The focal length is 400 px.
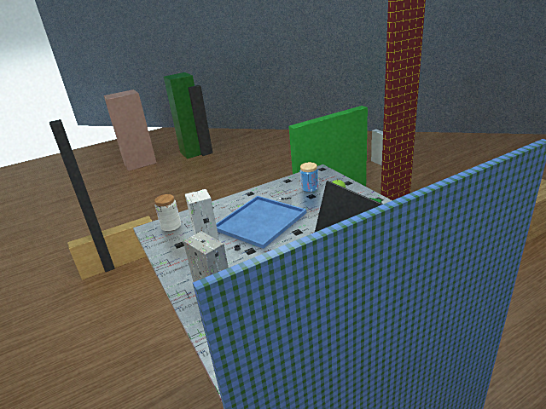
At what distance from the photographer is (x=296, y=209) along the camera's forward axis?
4.932 feet

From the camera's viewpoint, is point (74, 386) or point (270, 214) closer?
point (270, 214)

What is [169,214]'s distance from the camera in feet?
4.69

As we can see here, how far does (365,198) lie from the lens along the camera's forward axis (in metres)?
1.16

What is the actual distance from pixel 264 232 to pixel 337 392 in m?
0.61

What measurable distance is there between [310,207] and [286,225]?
6.55 inches

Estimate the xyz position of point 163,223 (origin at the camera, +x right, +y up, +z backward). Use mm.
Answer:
(-392, -69, -1448)

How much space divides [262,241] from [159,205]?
0.38m

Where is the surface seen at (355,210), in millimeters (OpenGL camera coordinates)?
(241, -19, -1186)

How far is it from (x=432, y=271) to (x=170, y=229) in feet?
2.99

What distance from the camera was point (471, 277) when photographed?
102.3 cm

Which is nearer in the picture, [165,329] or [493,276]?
[493,276]

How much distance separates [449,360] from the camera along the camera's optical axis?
3.771 ft

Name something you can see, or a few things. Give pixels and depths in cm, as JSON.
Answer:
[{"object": "box", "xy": [205, 256], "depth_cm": 105.2}, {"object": "tray", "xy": [260, 221], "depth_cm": 146.5}, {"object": "jar", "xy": [309, 176], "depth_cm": 159.1}]

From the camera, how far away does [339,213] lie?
1.23m

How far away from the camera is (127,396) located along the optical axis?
1959 millimetres

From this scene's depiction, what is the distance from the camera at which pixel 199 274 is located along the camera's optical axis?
1132 millimetres

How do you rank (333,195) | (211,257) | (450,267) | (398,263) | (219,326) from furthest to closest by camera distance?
(333,195) > (211,257) > (450,267) > (398,263) > (219,326)
